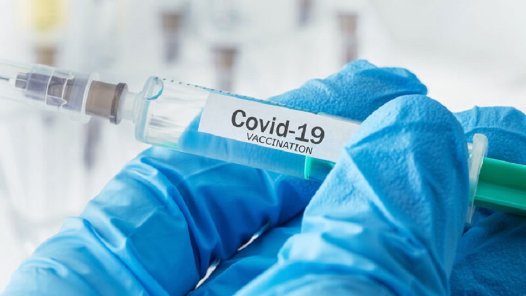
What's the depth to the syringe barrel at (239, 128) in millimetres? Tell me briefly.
The depth is 161 mm.
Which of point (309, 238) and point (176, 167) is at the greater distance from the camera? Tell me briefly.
Point (176, 167), by depth.
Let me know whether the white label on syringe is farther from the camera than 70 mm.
Yep.
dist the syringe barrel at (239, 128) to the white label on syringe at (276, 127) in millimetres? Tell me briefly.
That's roughly 6 mm.
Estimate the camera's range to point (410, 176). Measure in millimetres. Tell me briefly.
It's 135 mm away.
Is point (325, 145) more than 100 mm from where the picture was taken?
Yep.
